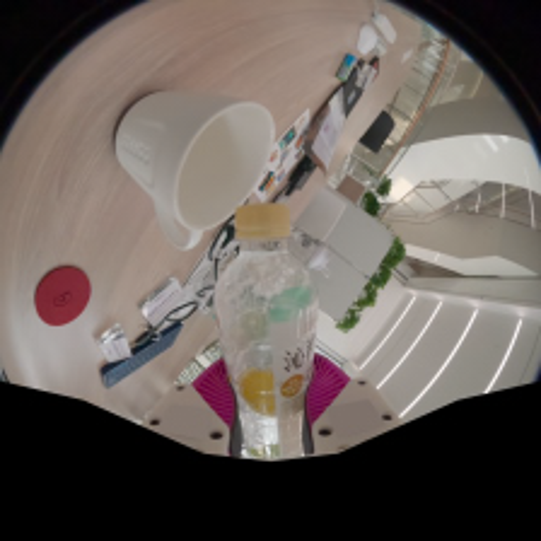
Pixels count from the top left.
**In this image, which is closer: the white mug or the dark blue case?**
white mug

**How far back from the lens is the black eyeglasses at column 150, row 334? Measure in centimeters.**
38.7

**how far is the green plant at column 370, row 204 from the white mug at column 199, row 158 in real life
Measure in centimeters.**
346.7

